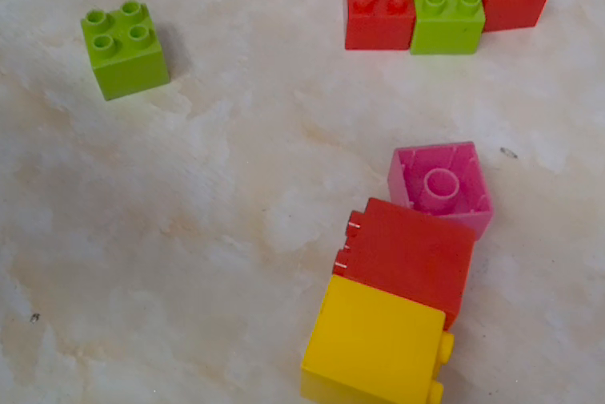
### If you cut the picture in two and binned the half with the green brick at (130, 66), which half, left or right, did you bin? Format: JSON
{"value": "left"}

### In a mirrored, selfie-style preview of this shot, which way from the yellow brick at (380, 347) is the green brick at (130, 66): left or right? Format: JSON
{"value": "right"}

